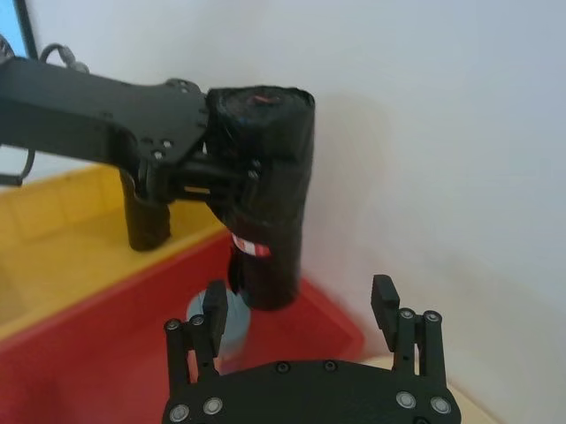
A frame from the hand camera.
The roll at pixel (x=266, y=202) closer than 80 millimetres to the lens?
No.
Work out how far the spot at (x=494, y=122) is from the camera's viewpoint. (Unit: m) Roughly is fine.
0.19 metres, roughly.
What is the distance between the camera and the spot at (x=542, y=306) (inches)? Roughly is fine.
8 inches or so.
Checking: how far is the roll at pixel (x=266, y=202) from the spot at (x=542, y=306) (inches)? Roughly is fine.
Around 7 inches.
